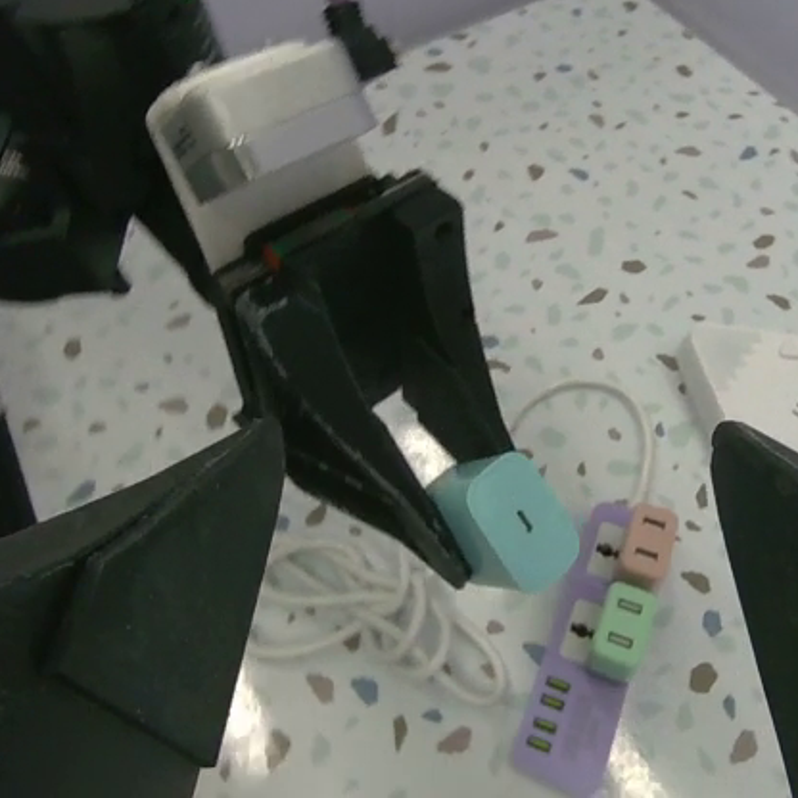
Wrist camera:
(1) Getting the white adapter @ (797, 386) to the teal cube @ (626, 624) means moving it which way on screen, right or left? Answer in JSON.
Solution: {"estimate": "left"}
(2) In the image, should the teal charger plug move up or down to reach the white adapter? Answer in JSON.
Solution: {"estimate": "up"}
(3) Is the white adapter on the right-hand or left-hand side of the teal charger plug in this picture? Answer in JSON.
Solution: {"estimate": "right"}
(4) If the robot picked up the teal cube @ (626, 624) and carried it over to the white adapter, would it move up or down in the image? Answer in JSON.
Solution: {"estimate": "up"}
